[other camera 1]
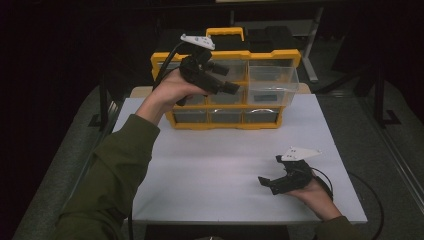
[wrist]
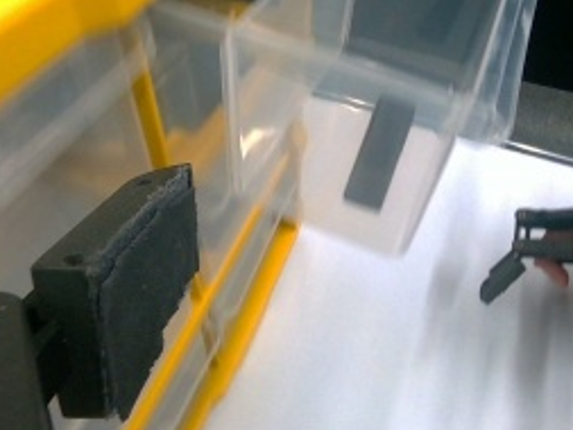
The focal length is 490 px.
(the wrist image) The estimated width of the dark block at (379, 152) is 12mm.
